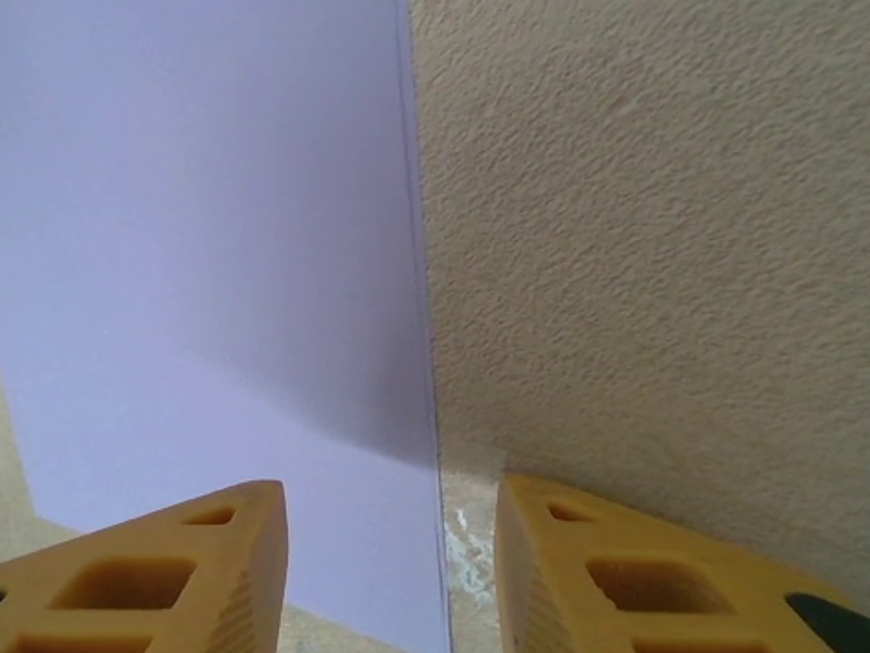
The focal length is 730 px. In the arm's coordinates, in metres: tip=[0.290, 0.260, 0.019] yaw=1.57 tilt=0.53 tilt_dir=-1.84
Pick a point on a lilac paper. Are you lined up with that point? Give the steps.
Lilac paper: pixel (155, 6)
Going straight down, the gripper lands at: (423, 477)
Offset right in the picture ≈ -0.041 m
Offset up in the picture ≈ 0.062 m
Picture right, in the arm's axes = (cos(yaw), sin(yaw)) = (cos(1.57), sin(1.57)) = (0.001, 1.000)
Picture up, in the arm's axes = (-sin(yaw), cos(yaw)) = (-1.000, 0.001)
Move = offset right × picture right + offset up × picture up = -0.041 × (0.001, 1.000) + 0.062 × (-1.000, 0.001) = (-0.062, -0.041) m
Target = tip + move = (0.290, 0.260) + (-0.062, -0.041) = (0.228, 0.219) m
Length of the move = √((-0.062)² + (-0.041)²) = 0.074 m
Lined up (within 0.02 m)? 0.074 ≥ 0.02, so no
